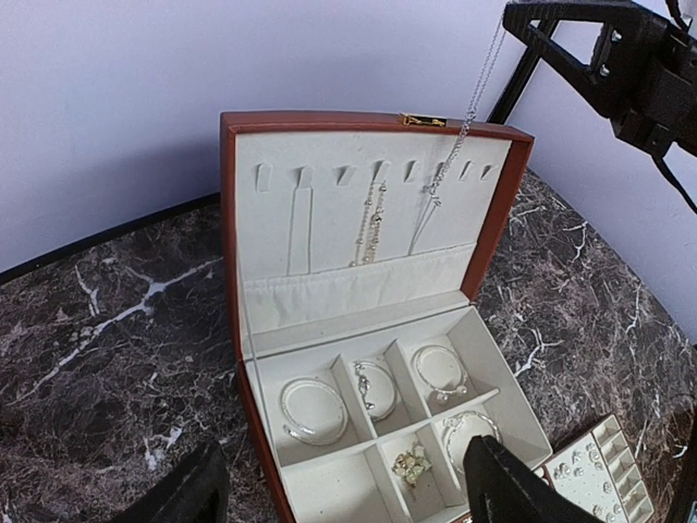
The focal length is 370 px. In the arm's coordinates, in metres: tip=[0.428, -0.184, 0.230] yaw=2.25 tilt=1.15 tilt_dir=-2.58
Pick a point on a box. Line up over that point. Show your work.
Box: at (322, 305)
Where the gripper would land: (285, 502)
Offset right in the picture ~ 0.017 m
Offset up in the picture ~ 0.145 m
Picture right, in the arm's axes = (cos(yaw), sin(yaw)) = (cos(2.25), sin(2.25)) = (-0.628, 0.778)
Picture up, in the arm's axes = (-sin(yaw), cos(yaw)) = (-0.778, -0.628)
Move = offset right * picture right + offset up * picture up = 0.017 * (-0.628, 0.778) + 0.145 * (-0.778, -0.628) = (-0.123, -0.078) m
Target = tip + move = (0.428, -0.184) + (-0.123, -0.078) = (0.305, -0.262) m
Distance to move = sqrt((-0.123)**2 + (-0.078)**2) = 0.146 m
Lined up already (within 0.02 m)? 0.146 >= 0.02, so no
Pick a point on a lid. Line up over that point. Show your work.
Lid: at (306, 174)
Where the gripper would land: (285, 502)
Offset right in the picture ~ -0.015 m, ignoring height (the point only appears right of the landing spot because of the viewpoint)
Offset up in the picture ~ 0.161 m
Picture right, in the arm's axes = (cos(yaw), sin(yaw)) = (cos(2.25), sin(2.25)) = (-0.628, 0.778)
Picture up, in the arm's axes = (-sin(yaw), cos(yaw)) = (-0.778, -0.628)
Move = offset right * picture right + offset up * picture up = -0.015 * (-0.628, 0.778) + 0.161 * (-0.778, -0.628) = (-0.116, -0.113) m
Target = tip + move = (0.428, -0.184) + (-0.116, -0.113) = (0.312, -0.297) m
Distance to move = sqrt((-0.116)**2 + (-0.113)**2) = 0.162 m
Lined up already (within 0.02 m)? 0.162 >= 0.02, so no
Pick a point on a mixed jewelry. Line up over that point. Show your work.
Mixed jewelry: at (443, 394)
Where the gripper would land: (285, 502)
Offset right in the picture ~ 0.149 m
Offset up in the picture ~ 0.105 m
Picture right, in the arm's axes = (cos(yaw), sin(yaw)) = (cos(2.25), sin(2.25)) = (-0.628, 0.778)
Picture up, in the arm's axes = (-sin(yaw), cos(yaw)) = (-0.778, -0.628)
Move = offset right * picture right + offset up * picture up = 0.149 * (-0.628, 0.778) + 0.105 * (-0.778, -0.628) = (-0.175, 0.050) m
Target = tip + move = (0.428, -0.184) + (-0.175, 0.050) = (0.253, -0.134) m
Distance to move = sqrt((-0.175)**2 + 0.050**2) = 0.182 m
Lined up already (within 0.02 m)? 0.182 >= 0.02, so no
